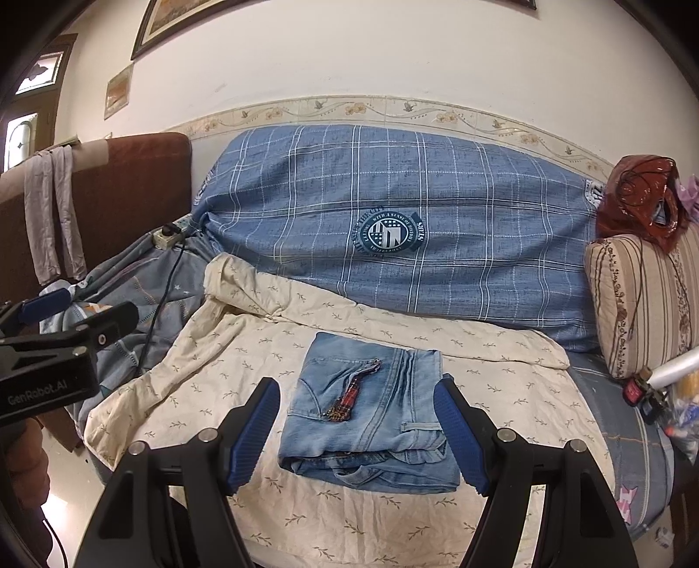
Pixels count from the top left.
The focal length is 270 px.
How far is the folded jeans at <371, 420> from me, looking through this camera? 28.6 cm
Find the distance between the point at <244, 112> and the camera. 77.3 cm
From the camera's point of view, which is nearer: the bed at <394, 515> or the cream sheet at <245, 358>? The bed
